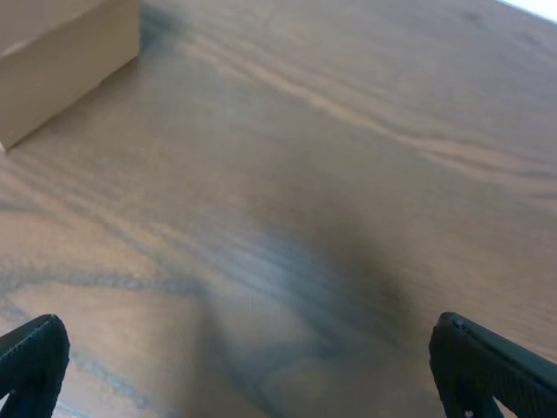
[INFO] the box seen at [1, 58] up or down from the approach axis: up
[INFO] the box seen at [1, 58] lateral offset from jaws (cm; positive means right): -12.8
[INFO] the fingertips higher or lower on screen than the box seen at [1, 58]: lower
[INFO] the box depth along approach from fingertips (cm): 13.6
